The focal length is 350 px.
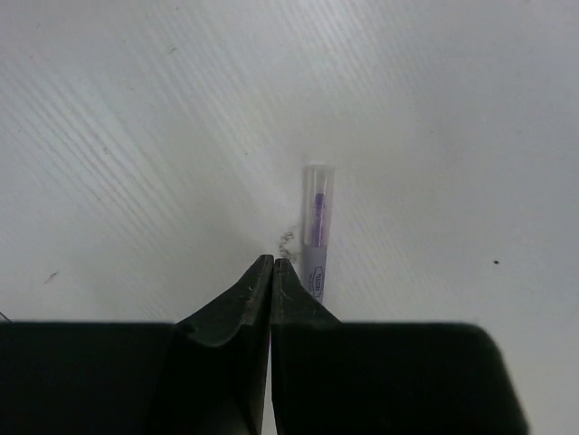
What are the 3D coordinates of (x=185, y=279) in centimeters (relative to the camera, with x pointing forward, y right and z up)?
(18.0, -5.1, -2.9)

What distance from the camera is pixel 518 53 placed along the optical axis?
0.527ft

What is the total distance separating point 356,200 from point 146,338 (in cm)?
15.2

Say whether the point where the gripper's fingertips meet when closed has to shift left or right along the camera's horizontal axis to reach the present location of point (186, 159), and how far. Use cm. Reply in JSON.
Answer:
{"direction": "left", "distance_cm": 4.0}

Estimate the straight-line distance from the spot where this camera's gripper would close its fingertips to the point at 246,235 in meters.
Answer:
0.031

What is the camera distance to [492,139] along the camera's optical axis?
17.2cm

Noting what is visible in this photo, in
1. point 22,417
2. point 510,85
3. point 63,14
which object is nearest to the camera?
point 22,417

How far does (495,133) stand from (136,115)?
169 millimetres

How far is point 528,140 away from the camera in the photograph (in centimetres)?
17.4

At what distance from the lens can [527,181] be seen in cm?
18.2

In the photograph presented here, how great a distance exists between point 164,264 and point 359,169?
10.7 cm

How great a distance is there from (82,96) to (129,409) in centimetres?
15.5

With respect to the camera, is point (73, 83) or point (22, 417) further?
point (73, 83)

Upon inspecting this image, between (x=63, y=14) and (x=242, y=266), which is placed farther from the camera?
(x=242, y=266)

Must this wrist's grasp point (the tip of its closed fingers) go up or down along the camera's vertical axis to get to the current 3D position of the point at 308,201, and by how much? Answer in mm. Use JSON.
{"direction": "up", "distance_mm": 27}

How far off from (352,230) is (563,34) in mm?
131

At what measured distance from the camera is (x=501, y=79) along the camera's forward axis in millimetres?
163

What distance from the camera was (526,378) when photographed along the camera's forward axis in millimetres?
226

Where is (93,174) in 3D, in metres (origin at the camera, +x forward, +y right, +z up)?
(0.159, -0.087, 0.022)

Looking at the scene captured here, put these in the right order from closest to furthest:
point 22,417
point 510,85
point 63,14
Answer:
point 22,417, point 63,14, point 510,85

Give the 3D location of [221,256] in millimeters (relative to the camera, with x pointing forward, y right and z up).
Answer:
(177, -33, -17)

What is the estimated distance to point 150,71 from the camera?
0.148 metres

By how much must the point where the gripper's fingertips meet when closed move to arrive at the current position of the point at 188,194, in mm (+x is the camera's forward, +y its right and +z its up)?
(16, -40, 30)

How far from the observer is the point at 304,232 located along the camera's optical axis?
0.178 meters

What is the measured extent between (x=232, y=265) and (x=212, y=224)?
0.078 feet

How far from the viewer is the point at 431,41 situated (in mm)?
155
